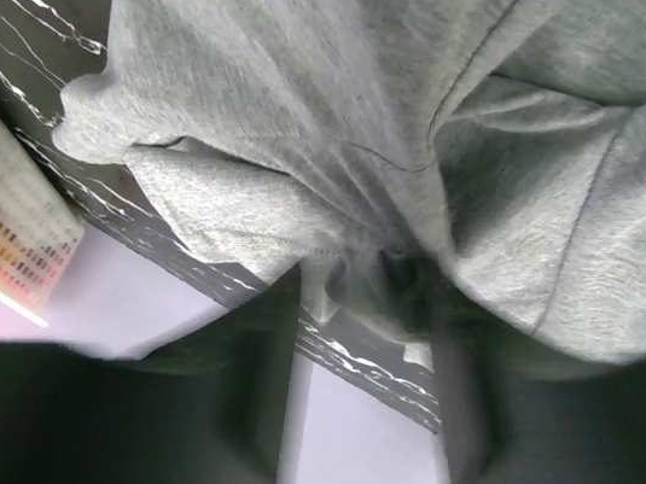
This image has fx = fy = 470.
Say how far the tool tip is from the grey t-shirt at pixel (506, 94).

66 mm

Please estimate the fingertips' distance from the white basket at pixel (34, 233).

419 mm

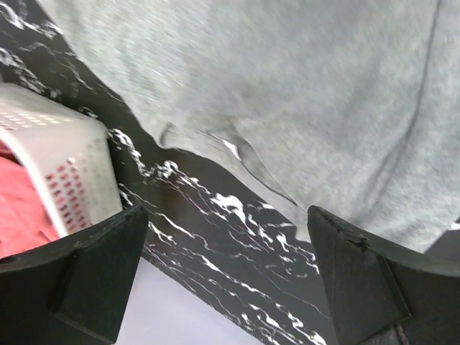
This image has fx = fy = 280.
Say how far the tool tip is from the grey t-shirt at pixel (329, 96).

99 mm

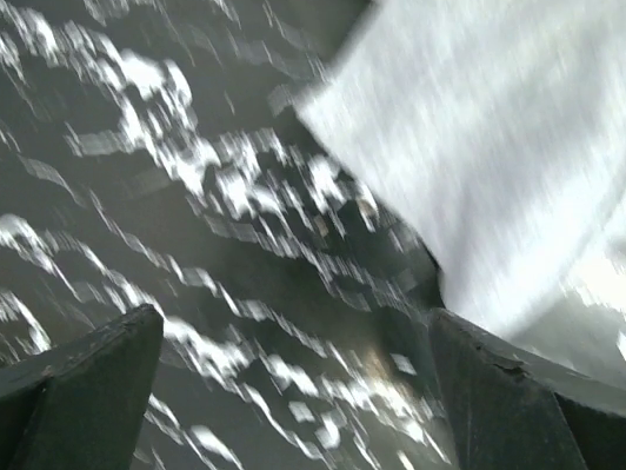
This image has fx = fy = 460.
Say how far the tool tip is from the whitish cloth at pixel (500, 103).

152 mm

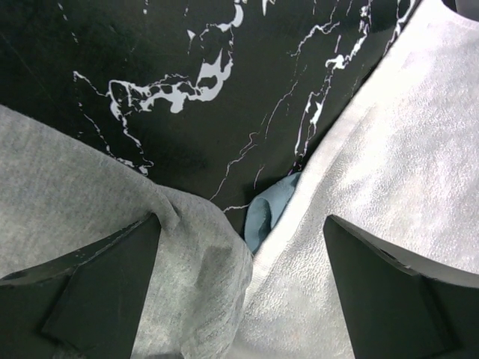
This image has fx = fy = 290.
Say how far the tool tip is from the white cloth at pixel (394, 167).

135 mm

